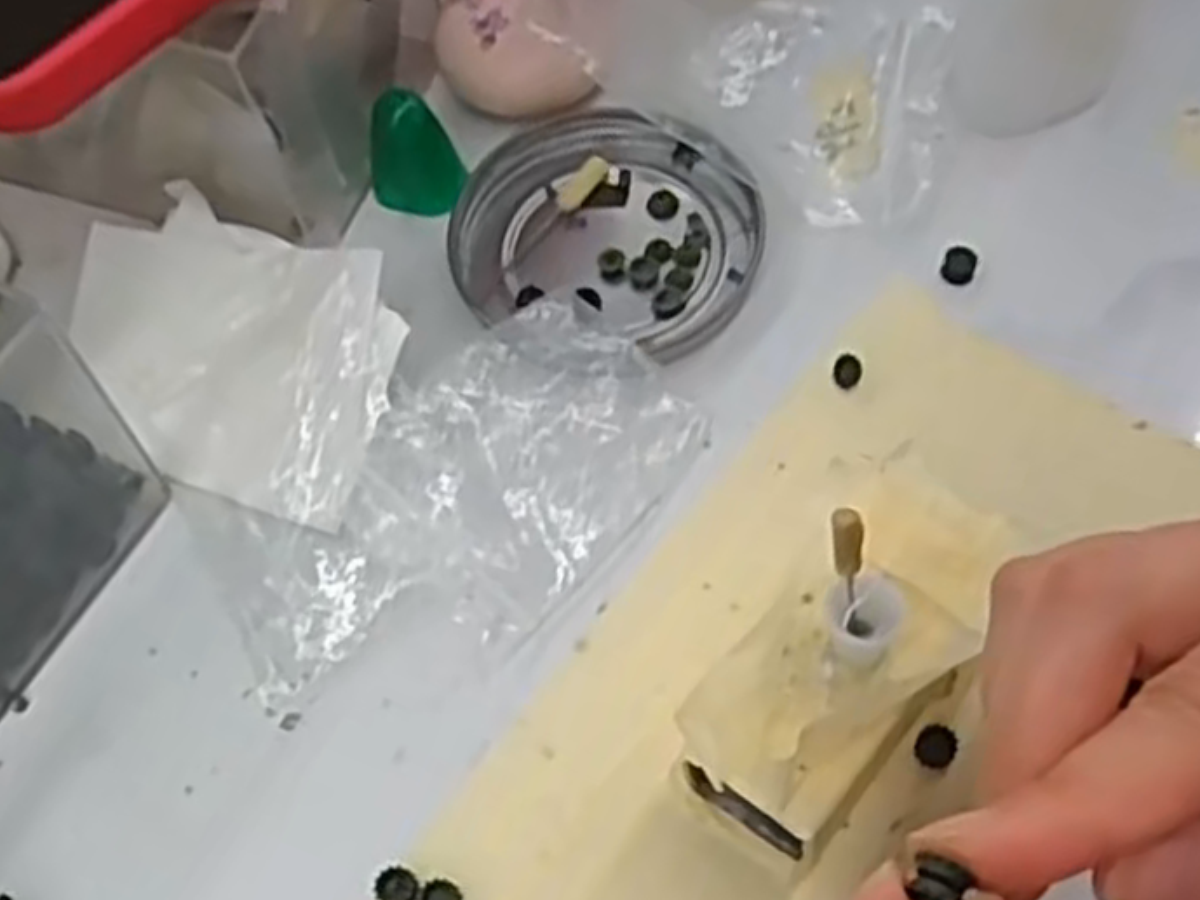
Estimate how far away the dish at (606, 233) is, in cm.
33.3
